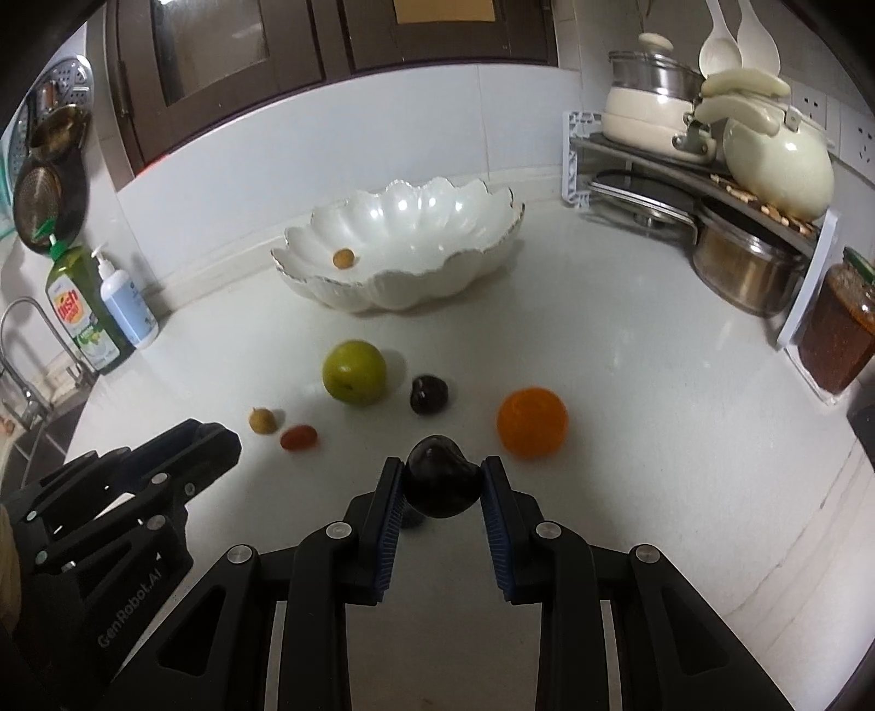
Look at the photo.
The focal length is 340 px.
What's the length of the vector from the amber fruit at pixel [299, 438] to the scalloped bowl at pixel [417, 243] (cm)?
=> I'd say 29.9 cm.
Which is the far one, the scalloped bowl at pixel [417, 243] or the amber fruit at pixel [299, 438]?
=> The scalloped bowl is further.
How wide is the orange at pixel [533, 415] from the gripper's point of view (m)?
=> 0.044 m, roughly.
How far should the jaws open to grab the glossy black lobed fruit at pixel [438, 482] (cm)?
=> Approximately 2.8 cm.
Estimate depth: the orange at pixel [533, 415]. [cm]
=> Its depth is about 19.3 cm.
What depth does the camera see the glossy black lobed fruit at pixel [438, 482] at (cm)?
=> I'd say 10.6 cm.
